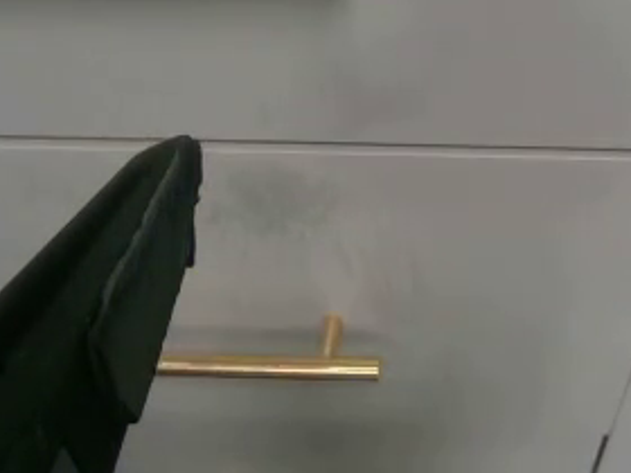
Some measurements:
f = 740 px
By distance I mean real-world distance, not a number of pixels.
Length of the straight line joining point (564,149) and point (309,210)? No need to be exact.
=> Around 11 cm, point to point.
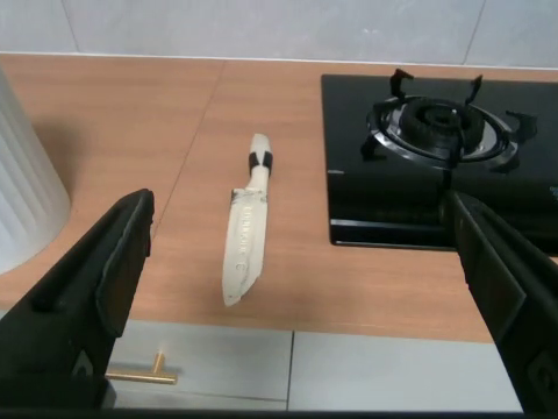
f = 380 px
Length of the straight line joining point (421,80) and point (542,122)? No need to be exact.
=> Around 21 cm, point to point.
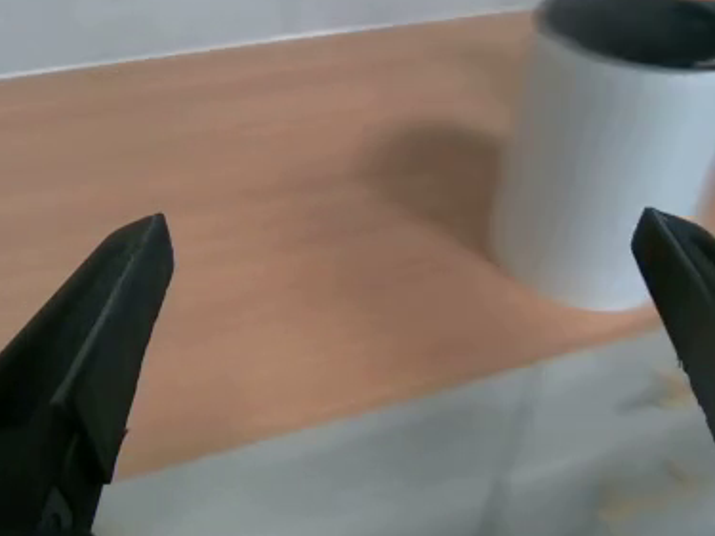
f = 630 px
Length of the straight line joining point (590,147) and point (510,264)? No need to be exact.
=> Around 13 cm, point to point.
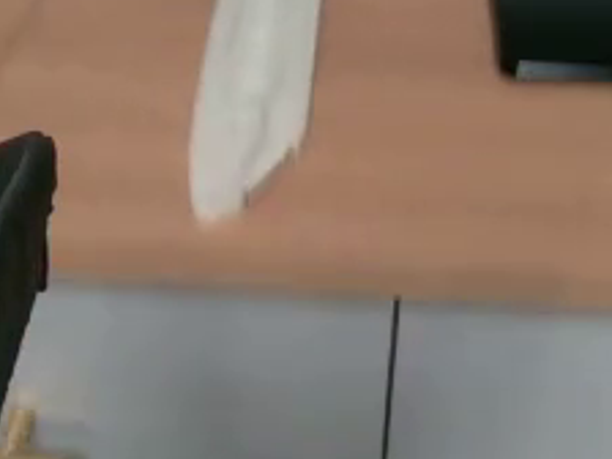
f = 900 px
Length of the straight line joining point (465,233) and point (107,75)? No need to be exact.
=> Around 15 cm, point to point.
